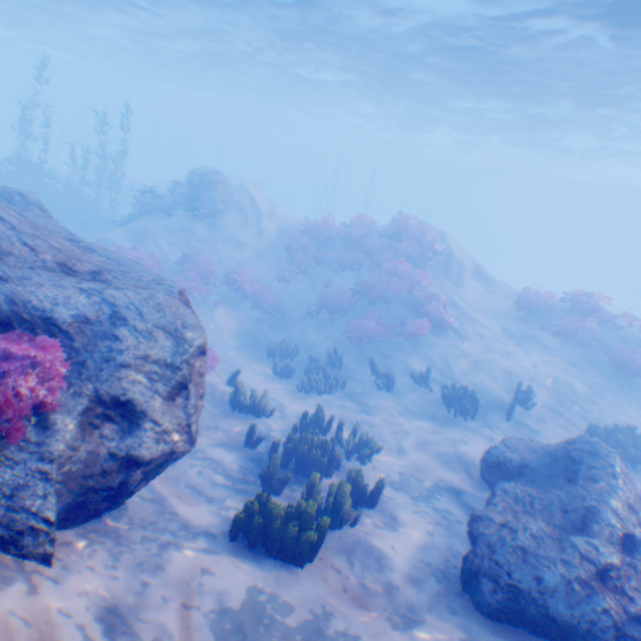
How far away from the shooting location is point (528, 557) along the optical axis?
6.46 meters

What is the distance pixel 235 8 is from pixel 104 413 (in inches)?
1002

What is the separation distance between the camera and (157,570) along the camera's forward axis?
5536mm

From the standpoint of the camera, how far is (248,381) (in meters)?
15.1

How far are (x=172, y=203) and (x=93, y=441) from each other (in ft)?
67.5

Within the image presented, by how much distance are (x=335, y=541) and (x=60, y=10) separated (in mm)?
39252

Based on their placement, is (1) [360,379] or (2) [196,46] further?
(2) [196,46]

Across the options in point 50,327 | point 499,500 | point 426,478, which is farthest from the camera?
point 426,478

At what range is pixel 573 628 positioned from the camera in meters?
5.98

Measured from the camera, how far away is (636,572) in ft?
22.2

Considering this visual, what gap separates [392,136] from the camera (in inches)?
2319

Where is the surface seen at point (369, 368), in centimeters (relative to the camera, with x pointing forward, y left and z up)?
(1640, -156, -143)

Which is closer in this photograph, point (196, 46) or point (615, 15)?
point (615, 15)

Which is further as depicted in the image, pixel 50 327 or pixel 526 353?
pixel 526 353

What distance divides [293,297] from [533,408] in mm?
10205

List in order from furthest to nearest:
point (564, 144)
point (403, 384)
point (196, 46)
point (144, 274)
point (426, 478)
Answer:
point (564, 144), point (196, 46), point (403, 384), point (426, 478), point (144, 274)

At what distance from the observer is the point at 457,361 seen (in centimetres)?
1678

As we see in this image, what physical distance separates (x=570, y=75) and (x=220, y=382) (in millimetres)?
22361

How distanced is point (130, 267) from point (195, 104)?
69.5 m

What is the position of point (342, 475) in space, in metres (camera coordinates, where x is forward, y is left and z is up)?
(10.03, -0.42, -2.87)

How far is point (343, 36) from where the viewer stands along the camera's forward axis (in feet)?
83.5

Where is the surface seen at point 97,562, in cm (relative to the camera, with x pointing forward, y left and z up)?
(523, 215, -231)

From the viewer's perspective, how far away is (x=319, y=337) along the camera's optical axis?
739 inches
